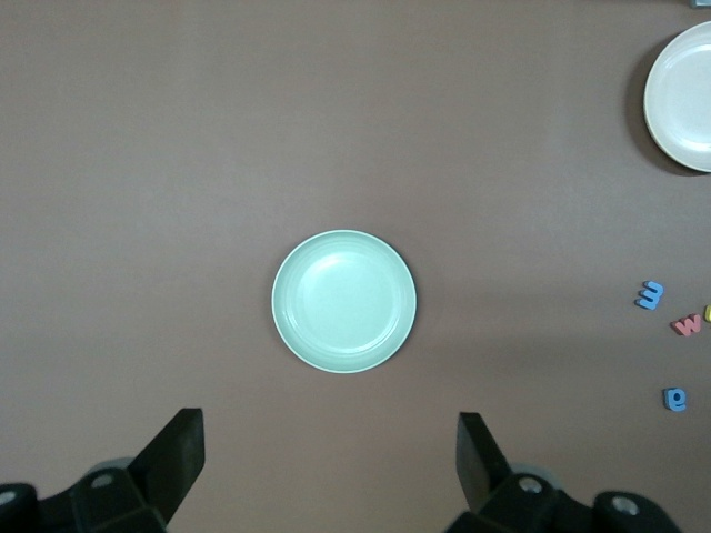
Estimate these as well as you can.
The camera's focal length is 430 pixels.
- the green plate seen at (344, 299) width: 20.0 centimeters
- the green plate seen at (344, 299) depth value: 61.5 centimeters
